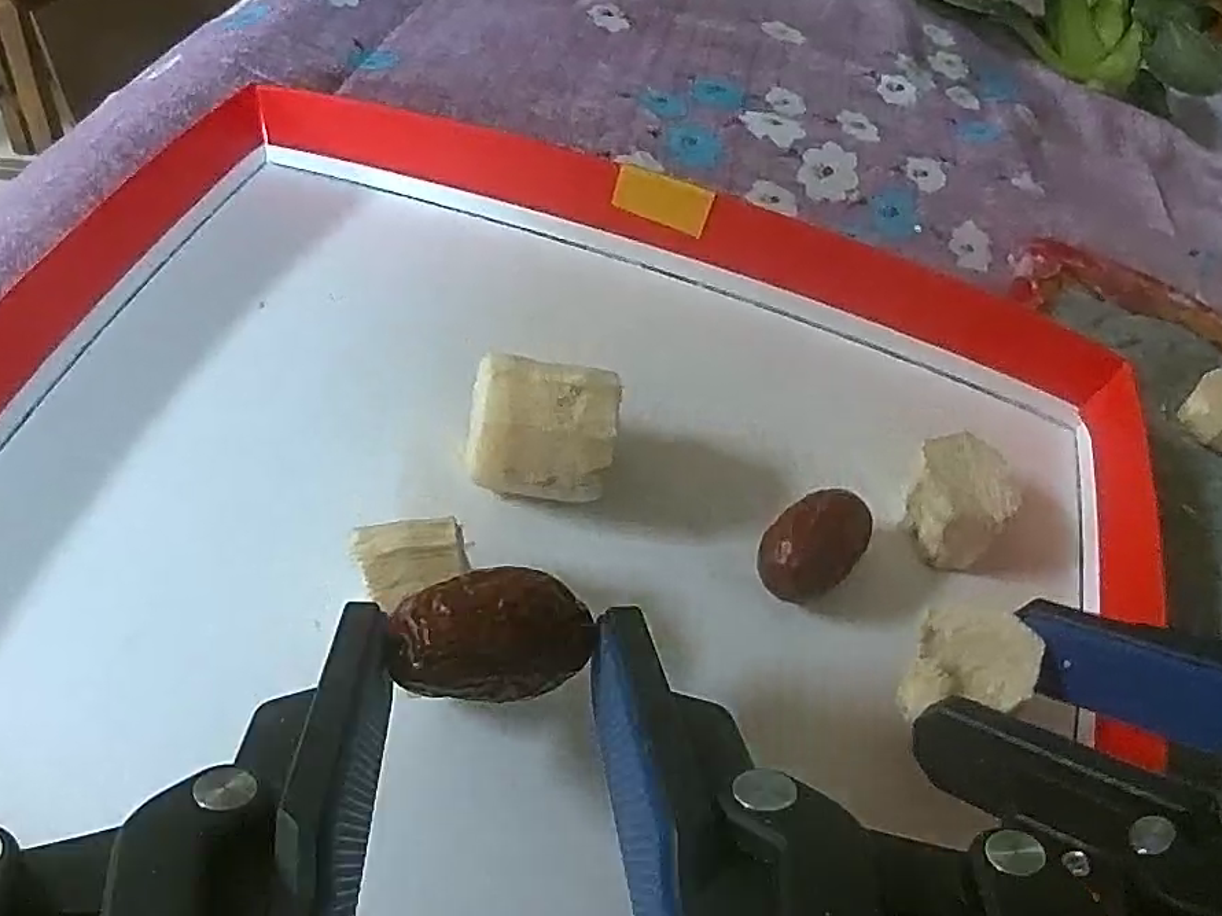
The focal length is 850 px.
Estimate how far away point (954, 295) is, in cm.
18.7
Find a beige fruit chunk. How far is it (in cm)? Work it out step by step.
Location: (540, 425)
Endpoints: (471, 418), (614, 442)
Size in the image = sqrt((614 - 471)^2 + (442 - 418)^2) = 145 px
True size: about 2.6 cm
Distance from the camera = focal length * true size / size in the image = 850 * 2.6 / 145 = 15.2 cm
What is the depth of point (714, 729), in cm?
9.2
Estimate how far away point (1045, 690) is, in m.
0.128
